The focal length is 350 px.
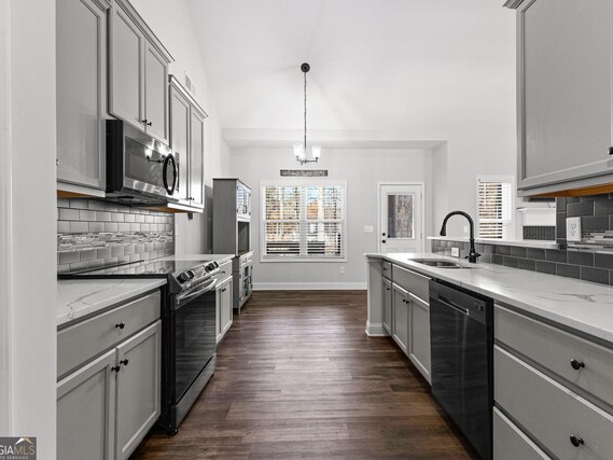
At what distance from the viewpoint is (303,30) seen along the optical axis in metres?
4.67

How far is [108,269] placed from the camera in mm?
2407

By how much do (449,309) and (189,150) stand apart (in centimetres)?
263

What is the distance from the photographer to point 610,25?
1.29 meters

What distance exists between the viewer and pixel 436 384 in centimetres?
217

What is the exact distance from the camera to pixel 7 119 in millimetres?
740

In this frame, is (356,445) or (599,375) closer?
(599,375)

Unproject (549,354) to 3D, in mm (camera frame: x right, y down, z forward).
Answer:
(851, 436, 1191)

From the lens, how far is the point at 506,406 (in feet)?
4.71

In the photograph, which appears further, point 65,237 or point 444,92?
point 444,92

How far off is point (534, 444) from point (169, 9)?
4.68 meters

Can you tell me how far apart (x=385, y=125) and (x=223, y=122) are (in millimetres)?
2848

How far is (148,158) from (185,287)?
876 mm

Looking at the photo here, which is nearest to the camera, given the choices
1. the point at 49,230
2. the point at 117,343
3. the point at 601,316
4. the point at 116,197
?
the point at 49,230

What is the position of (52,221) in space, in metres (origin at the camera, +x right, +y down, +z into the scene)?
(-0.66, -0.02, 0.91)

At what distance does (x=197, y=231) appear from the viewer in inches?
185

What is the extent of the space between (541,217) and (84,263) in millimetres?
6836

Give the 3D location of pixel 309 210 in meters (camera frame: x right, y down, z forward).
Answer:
(0.07, -0.38, 6.79)

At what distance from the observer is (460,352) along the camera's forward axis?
1832 mm

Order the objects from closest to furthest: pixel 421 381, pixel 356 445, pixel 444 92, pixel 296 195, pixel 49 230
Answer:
pixel 49 230, pixel 356 445, pixel 421 381, pixel 444 92, pixel 296 195

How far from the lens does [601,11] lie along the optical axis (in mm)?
1335

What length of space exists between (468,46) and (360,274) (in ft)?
13.5
